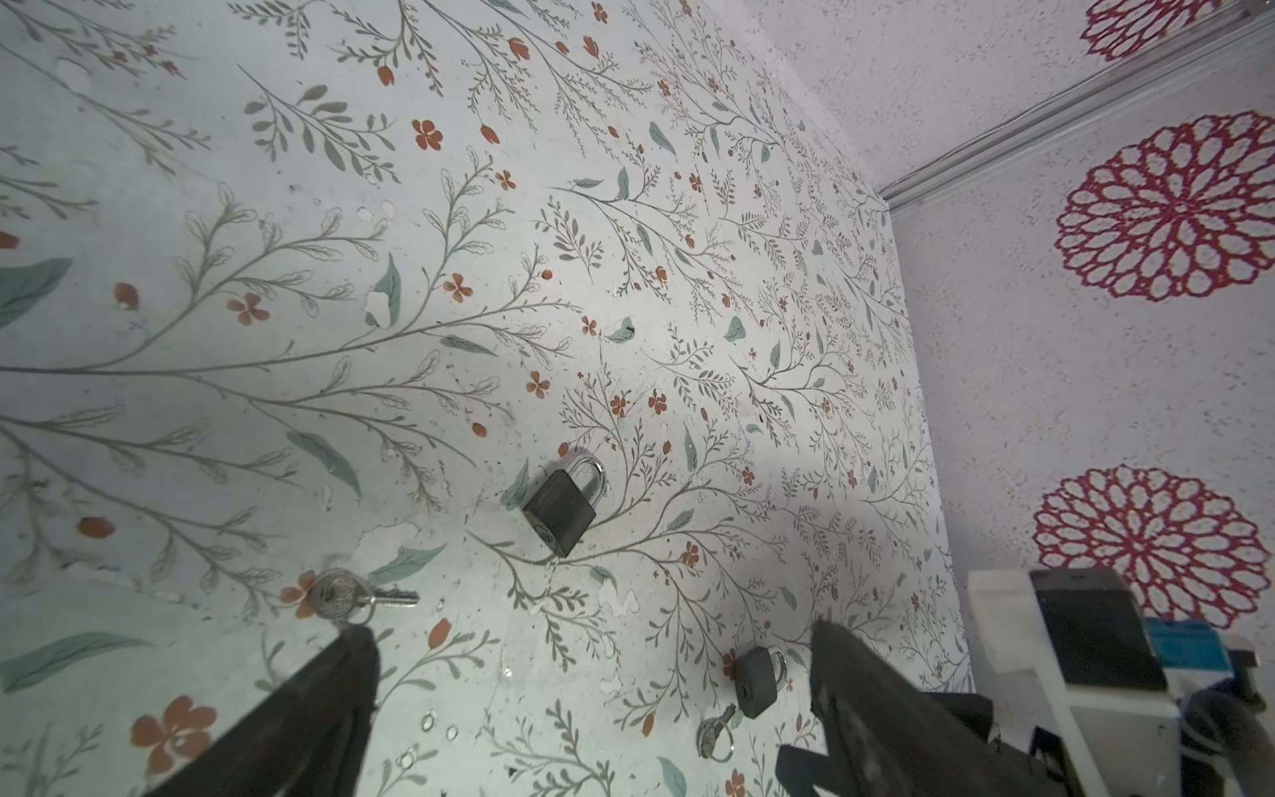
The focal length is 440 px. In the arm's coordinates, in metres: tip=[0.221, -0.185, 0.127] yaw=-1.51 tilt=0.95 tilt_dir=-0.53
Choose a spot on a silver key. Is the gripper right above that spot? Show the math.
Silver key: pixel (342, 593)
Going straight down, the gripper lands at: (413, 592)
Gap right in the picture ≈ -0.027 m
Gap up in the picture ≈ 0.003 m
Picture right, in the arm's axes = (cos(yaw), sin(yaw)) = (cos(-1.51), sin(-1.51)) = (0.061, -0.998)
Picture up, in the arm's axes = (-sin(yaw), cos(yaw)) = (0.998, 0.061)
Move = gap right · picture right + gap up · picture up = -0.027 · (0.061, -0.998) + 0.003 · (0.998, 0.061) = (0.001, 0.027) m
Target = tip + move = (0.221, -0.185) + (0.001, 0.027) = (0.222, -0.158) m
Distance to move = √(0.001² + 0.027²) = 0.027 m
Lined up (within 0.02 m)? 0.027 ≥ 0.02, so no
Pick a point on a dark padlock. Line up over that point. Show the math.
Dark padlock: pixel (754, 668)
Going straight down, the gripper lands at: (413, 592)
Gap right in the picture ≈ 0.219 m
Gap up in the picture ≈ -0.059 m
Picture right, in the arm's axes = (cos(yaw), sin(yaw)) = (cos(-1.51), sin(-1.51)) = (0.061, -0.998)
Picture up, in the arm's axes = (-sin(yaw), cos(yaw)) = (0.998, 0.061)
Move = gap right · picture right + gap up · picture up = 0.219 · (0.061, -0.998) + (-0.059) · (0.998, 0.061) = (-0.046, -0.222) m
Target = tip + move = (0.221, -0.185) + (-0.046, -0.222) = (0.175, -0.407) m
Distance to move = √((-0.046)² + (-0.222)²) = 0.227 m
Lined up before the move (within 0.02 m)? 0.227 ≥ 0.02, so no
